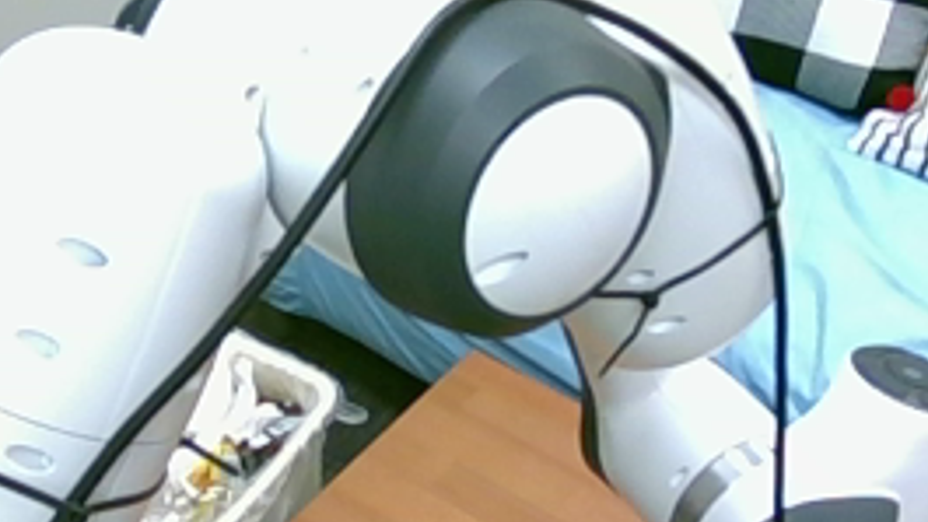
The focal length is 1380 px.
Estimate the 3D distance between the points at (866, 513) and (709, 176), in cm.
29.0
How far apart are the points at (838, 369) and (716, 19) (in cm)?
32.0
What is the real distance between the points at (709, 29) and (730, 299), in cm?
11.5
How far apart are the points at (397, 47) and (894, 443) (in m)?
0.440
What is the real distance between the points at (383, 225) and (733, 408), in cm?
42.0
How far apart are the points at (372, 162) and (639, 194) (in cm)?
8.3
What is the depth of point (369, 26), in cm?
41.3
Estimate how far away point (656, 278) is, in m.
0.533
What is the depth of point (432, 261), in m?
0.396
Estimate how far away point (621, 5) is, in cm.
48.1
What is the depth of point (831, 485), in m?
0.719
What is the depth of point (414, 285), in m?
0.403
